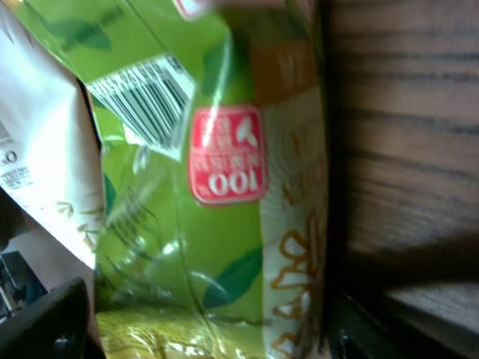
Tell the distance of the fingers tips to the barcode @ x=144, y=93. Report lengths in millimeters. A rough figure will do. Answer: 60 millimeters
Q: in the tool frame, how should the end effector translate to align with the packet @ x=195, y=69 in millimeters? A rough figure will do. Answer: left by 2 millimeters, up by 64 millimeters
